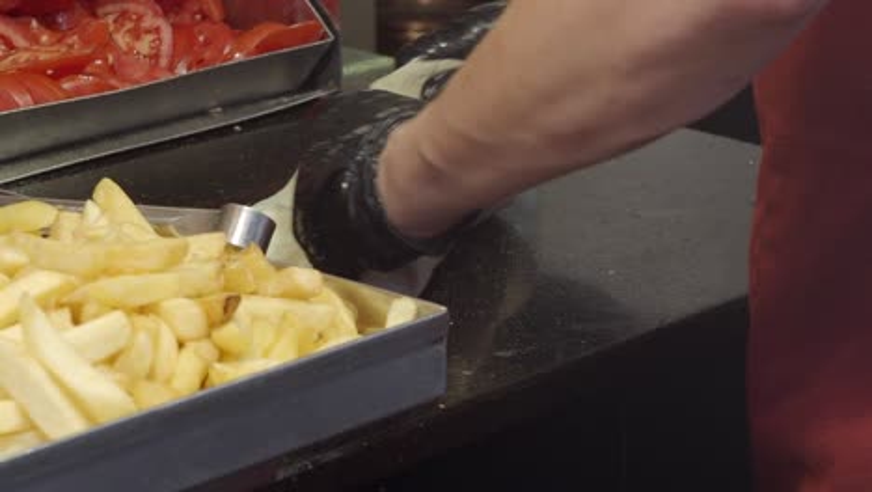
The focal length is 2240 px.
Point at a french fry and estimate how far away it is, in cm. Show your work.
Pixel: (71, 368)
Opposite edges: (21, 300), (120, 416)
Span in the image = sqrt((120 - 21)^2 + (416 - 300)^2) = 153 px
Real span: about 6.7 cm
Depth = focal length * real span / span in the image = 2240 * 6.7 / 153 = 98.1 cm
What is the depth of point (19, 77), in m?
1.63
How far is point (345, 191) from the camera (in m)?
1.20
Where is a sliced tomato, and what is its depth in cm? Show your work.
Pixel: (276, 38)
Opposite edges: (233, 45), (323, 28)
Span in the image = sqrt((323 - 233)^2 + (45 - 28)^2) = 92 px
Real span: about 7.3 cm
Depth = focal length * real span / span in the image = 2240 * 7.3 / 92 = 177.7 cm
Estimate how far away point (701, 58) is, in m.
1.00
